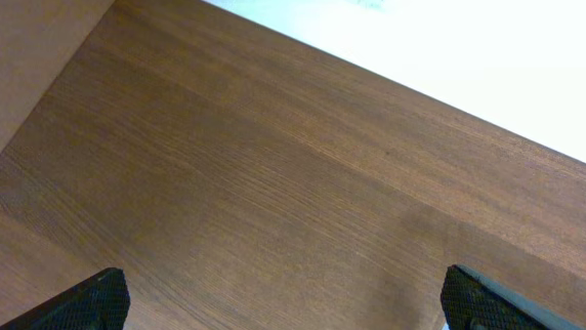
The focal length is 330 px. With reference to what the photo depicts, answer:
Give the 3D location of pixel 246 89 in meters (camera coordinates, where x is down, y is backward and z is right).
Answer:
(-0.112, -0.495, -0.069)

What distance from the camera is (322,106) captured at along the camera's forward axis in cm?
48.6

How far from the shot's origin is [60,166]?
46.6 centimetres

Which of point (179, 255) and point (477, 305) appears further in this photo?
point (179, 255)

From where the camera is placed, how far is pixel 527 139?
1.534 feet

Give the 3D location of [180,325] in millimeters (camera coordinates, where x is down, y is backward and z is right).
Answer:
(199, -408, -139)

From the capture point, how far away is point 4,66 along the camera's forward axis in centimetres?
43.2

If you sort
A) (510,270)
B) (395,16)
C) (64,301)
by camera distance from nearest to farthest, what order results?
(64,301), (395,16), (510,270)

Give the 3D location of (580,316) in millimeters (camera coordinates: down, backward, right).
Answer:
(184, -406, 350)

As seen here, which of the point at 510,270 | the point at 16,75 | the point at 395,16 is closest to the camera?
the point at 395,16

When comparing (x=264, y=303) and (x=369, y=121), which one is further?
(x=369, y=121)

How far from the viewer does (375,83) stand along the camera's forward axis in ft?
1.622

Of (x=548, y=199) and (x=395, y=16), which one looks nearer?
(x=395, y=16)

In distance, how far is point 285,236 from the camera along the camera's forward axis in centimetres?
43.6

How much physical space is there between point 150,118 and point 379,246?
37.0 centimetres

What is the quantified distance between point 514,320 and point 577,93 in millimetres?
423

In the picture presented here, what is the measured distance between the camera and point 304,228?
43.8cm

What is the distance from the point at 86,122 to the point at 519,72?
57.6 centimetres

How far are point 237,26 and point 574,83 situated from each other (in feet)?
1.462

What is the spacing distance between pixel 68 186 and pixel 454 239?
0.530 meters

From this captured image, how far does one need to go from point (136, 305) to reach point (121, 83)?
321 millimetres

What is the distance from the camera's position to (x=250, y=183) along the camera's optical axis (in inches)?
17.94

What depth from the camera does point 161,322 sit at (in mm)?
409
